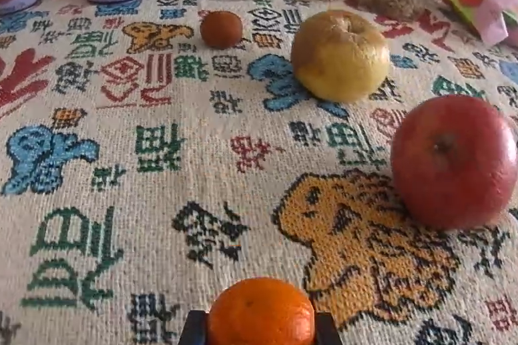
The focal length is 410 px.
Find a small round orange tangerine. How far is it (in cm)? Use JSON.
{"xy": [261, 333], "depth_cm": 10.2}
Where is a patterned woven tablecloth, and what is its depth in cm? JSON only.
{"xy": [129, 191], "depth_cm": 20.1}
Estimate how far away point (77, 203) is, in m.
0.192
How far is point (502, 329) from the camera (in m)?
0.170
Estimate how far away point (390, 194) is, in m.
0.218
